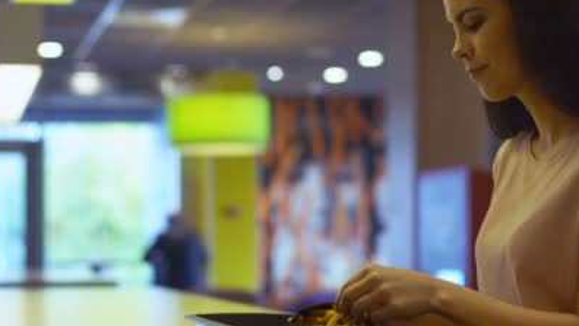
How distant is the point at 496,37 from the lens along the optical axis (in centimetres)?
139

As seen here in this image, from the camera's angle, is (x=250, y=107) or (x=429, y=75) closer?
(x=429, y=75)

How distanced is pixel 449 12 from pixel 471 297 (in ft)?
1.17

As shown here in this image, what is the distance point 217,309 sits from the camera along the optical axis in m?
2.35

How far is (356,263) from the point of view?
1518 centimetres

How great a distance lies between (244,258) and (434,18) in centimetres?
707

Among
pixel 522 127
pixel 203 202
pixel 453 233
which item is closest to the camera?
pixel 522 127

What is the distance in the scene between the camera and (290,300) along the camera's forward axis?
561 inches

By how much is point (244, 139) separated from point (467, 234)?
5.41 meters

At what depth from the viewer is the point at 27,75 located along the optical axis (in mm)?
5609

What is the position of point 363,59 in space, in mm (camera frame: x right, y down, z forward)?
(738, -1037, 12091)

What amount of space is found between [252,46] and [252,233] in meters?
2.94

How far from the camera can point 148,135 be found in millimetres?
15558

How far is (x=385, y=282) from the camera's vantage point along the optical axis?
1244 mm

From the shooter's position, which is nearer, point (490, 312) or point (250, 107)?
point (490, 312)

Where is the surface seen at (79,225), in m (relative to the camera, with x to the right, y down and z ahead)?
(-2.74, 0.82, 15.91)

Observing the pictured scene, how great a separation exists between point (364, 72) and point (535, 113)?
455 inches

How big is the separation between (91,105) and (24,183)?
2.60m

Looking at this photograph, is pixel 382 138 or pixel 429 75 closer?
pixel 429 75

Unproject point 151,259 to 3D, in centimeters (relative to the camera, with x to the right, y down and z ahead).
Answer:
(-133, 93, 1171)

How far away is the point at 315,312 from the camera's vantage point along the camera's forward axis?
53.2 inches

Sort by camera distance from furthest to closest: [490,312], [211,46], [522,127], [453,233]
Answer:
[211,46], [453,233], [522,127], [490,312]

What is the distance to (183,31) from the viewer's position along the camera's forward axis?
10543 mm
